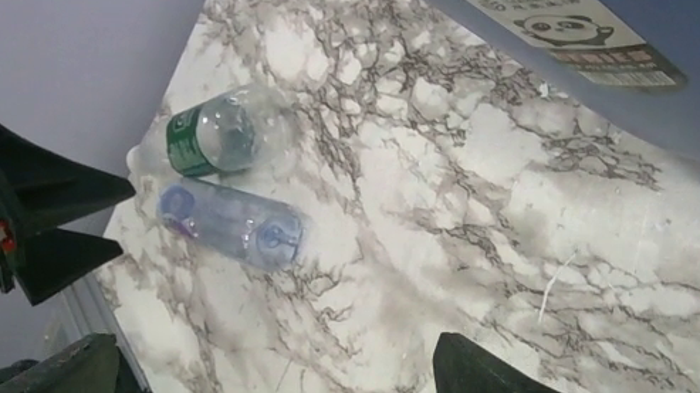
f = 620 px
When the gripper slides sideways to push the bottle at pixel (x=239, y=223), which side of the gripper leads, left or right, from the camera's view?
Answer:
Left.
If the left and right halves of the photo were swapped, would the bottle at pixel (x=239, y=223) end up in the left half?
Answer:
No.
